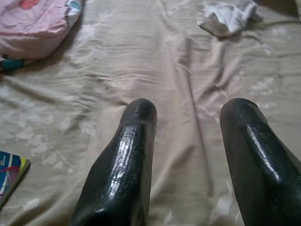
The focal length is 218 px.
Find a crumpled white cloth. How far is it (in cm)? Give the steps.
Position in the image: (228, 16)
Edges: (198, 24), (256, 12)
Size in pixels = √((256 - 198)² + (24 - 12)²) = 59 px
Physical size ≈ 16.6 cm
Depth = focal length × physical size / size in pixels = 218 × 16.6 / 59 = 61.3 cm
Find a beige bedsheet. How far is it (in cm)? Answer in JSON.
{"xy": [160, 63], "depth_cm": 49.1}
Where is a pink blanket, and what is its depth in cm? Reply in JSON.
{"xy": [37, 9], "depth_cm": 60.2}
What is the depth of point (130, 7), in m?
0.636
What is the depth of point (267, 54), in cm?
52.8
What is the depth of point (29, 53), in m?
0.469
